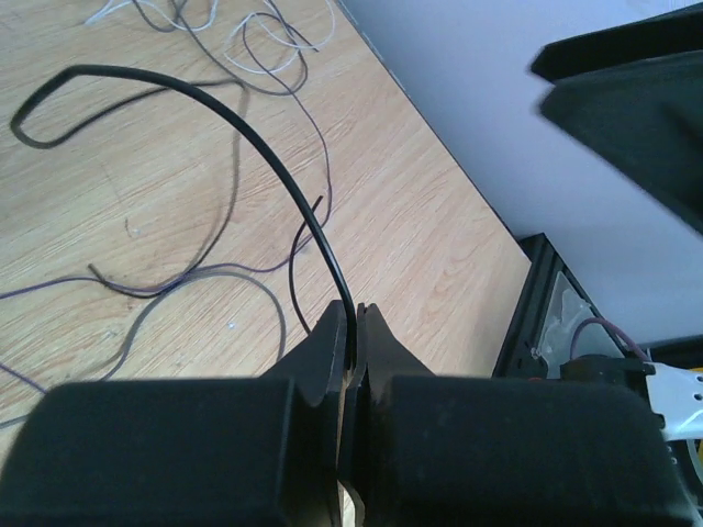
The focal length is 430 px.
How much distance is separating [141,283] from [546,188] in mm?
581

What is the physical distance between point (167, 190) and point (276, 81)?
18.2cm

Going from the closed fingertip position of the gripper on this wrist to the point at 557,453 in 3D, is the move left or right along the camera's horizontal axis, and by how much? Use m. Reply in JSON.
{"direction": "right", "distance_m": 0.021}

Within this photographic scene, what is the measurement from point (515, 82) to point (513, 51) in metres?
0.041

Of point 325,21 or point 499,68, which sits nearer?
point 325,21

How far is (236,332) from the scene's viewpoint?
13.32 inches

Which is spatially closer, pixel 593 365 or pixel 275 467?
pixel 275 467

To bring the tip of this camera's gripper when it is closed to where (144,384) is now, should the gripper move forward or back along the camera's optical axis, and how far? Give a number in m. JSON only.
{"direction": "back", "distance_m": 0.115}

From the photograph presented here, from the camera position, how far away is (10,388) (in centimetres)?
24.5

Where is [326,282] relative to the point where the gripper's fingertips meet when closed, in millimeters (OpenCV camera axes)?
(-18, -1, 258)

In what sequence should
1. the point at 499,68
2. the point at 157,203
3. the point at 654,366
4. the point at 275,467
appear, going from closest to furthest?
1. the point at 275,467
2. the point at 157,203
3. the point at 654,366
4. the point at 499,68

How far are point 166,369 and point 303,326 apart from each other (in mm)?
118

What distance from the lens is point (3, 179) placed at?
0.899 ft

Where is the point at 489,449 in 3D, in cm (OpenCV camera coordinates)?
(1.0, 1.3, 3.1)

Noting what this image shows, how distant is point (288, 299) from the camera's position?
1.233 ft

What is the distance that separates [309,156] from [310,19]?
0.635 feet

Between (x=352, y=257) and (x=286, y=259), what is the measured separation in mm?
76

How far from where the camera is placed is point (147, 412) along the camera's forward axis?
33 mm

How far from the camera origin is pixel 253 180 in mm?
391

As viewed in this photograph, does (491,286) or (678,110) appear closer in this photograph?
(678,110)

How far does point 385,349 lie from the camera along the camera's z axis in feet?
0.319

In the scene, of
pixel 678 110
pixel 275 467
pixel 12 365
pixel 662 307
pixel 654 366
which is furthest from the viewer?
pixel 662 307

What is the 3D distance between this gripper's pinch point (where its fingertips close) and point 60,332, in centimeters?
21.4

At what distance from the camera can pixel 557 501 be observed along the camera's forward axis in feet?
0.095

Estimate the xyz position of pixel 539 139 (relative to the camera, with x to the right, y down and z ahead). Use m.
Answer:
(0.268, -0.178, 0.611)

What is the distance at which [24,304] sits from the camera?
0.855 feet

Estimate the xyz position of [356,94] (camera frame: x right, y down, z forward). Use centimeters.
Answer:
(0.5, -20.5, 52.0)
